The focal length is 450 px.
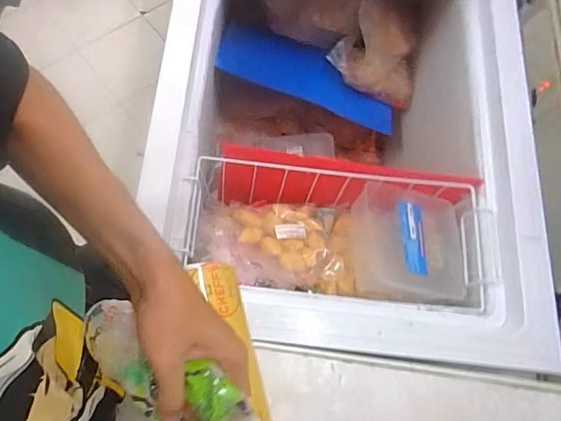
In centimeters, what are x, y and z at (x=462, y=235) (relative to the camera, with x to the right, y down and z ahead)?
(33.7, 4.7, 87.3)

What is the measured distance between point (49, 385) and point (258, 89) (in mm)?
1207

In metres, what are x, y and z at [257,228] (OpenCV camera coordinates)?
(-0.046, 0.036, 0.869)

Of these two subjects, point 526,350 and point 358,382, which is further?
point 526,350

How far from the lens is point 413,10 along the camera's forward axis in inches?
42.39

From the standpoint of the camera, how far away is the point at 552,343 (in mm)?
725

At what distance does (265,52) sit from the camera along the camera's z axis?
3.910ft

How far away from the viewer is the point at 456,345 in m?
0.705

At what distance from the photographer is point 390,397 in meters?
0.599

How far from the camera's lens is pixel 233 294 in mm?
534

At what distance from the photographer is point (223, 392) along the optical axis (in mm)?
313

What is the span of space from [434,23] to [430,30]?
23 millimetres

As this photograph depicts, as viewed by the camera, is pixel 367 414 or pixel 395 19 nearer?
pixel 367 414

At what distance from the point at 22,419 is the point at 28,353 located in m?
0.043

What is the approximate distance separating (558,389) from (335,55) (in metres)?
0.865

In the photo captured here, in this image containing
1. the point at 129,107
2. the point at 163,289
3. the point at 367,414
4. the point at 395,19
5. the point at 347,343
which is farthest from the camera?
the point at 129,107

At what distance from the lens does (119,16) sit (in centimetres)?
181.3

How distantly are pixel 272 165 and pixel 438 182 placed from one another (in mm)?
302

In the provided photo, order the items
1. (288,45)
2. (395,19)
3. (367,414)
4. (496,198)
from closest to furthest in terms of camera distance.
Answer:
(367,414)
(496,198)
(395,19)
(288,45)

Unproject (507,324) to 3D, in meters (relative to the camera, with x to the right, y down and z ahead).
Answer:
(0.357, 0.182, 0.743)

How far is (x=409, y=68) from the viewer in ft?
3.974

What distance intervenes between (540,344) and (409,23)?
0.761 meters

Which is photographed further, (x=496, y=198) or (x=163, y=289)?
(x=496, y=198)
